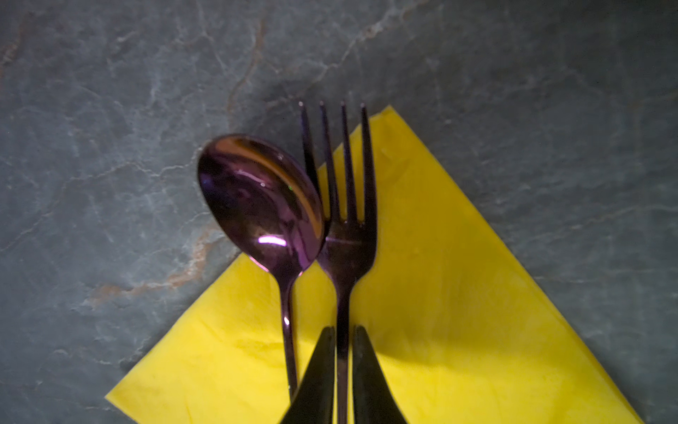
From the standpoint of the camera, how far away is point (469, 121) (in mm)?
73

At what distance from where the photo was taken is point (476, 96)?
0.071m

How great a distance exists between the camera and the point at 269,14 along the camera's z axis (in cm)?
7.5

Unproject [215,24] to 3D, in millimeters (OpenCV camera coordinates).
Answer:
(-42, -56, 79)

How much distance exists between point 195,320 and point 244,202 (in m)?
0.073

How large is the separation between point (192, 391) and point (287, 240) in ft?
0.369

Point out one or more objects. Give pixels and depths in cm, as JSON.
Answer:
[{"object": "spoon", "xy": [261, 205], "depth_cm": 6.8}, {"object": "paper napkin", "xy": [440, 293], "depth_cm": 8.7}, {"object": "fork", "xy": [346, 234], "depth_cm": 8.3}]

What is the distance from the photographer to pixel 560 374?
85 mm

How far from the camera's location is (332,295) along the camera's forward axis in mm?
95

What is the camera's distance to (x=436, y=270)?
0.084 metres

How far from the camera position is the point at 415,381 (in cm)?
9.8

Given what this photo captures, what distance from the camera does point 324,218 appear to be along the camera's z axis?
7.9 cm

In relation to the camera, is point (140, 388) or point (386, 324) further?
point (140, 388)

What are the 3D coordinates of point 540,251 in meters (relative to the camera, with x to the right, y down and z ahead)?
(0.066, 0.015, 0.079)

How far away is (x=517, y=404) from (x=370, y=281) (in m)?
0.072

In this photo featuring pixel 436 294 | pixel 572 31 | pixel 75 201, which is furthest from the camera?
pixel 75 201

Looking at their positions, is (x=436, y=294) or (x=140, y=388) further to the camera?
(x=140, y=388)

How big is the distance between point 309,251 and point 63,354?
18.5cm
